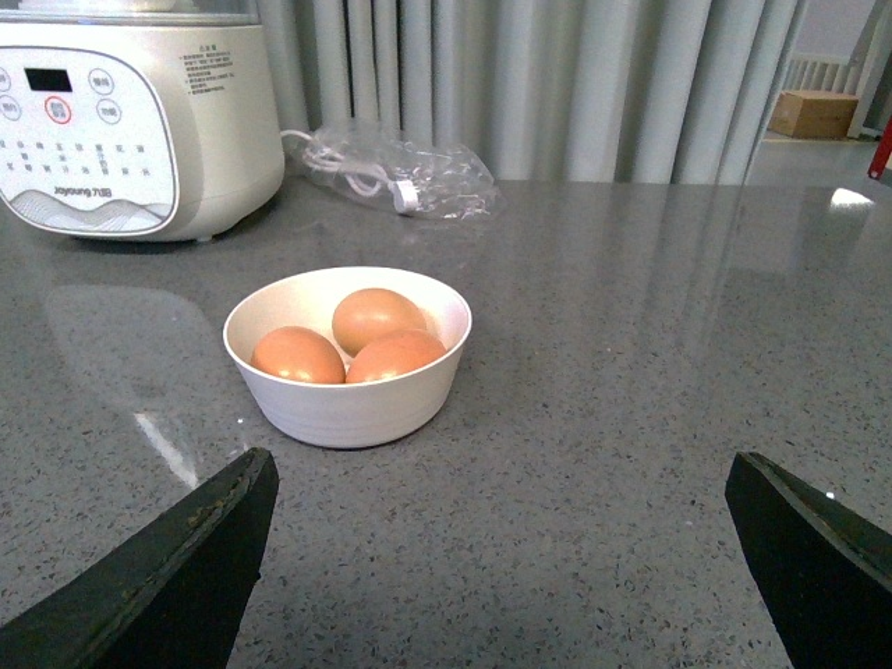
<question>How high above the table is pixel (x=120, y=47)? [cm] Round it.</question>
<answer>15 cm.</answer>
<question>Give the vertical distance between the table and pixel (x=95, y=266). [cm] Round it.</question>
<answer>0 cm.</answer>
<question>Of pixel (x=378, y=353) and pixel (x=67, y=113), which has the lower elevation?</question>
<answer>Pixel (x=378, y=353).</answer>
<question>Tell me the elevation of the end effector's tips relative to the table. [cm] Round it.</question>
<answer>11 cm.</answer>
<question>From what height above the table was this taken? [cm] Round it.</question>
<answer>18 cm.</answer>
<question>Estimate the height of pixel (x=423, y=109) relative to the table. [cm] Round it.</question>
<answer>8 cm.</answer>
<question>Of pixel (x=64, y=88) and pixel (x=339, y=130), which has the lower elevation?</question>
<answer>Pixel (x=339, y=130).</answer>
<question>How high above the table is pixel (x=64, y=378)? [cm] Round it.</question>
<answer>0 cm.</answer>
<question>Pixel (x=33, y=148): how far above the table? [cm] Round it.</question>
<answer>9 cm.</answer>
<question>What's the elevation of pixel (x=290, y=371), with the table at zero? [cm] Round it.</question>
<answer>4 cm.</answer>
